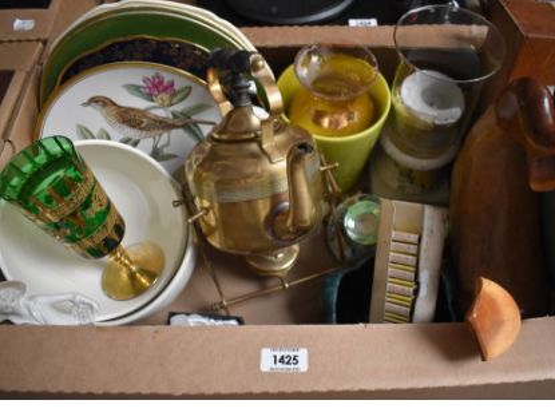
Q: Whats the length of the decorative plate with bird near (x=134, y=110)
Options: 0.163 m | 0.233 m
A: 0.233 m
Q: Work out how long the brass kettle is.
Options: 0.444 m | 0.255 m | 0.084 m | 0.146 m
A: 0.255 m
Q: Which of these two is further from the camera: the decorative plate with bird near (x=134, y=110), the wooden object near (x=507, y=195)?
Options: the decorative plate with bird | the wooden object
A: the decorative plate with bird
